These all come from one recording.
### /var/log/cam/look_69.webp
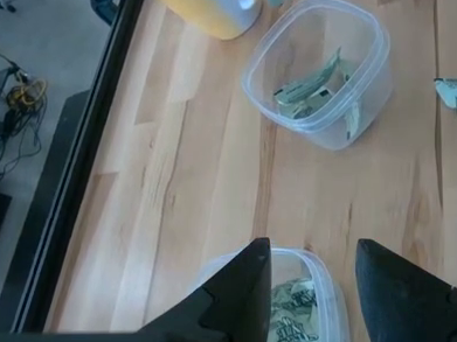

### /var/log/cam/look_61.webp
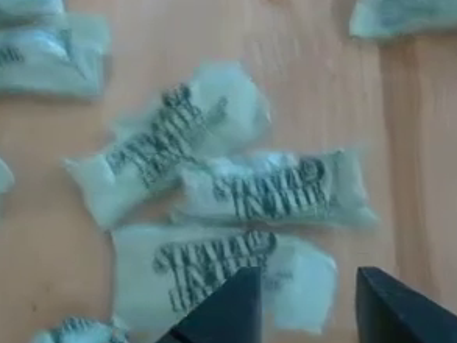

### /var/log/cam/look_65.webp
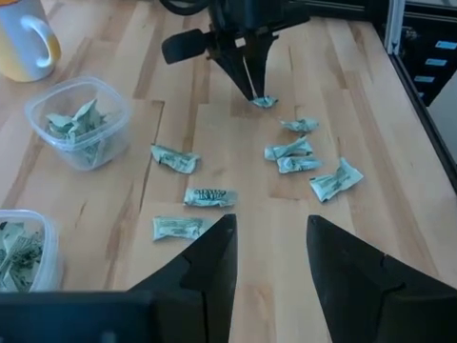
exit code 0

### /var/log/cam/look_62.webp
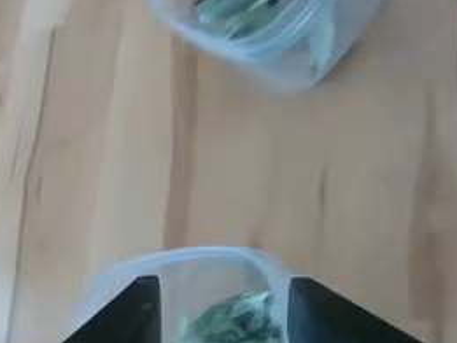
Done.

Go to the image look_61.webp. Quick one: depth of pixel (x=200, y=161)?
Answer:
14.8 cm
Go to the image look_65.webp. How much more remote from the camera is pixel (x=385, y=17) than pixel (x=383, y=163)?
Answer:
19.7 cm
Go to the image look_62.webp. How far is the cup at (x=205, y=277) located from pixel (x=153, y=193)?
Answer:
5.3 cm
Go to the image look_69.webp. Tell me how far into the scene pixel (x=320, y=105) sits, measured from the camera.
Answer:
25.7 cm
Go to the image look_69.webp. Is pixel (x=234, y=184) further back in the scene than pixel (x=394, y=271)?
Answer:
Yes
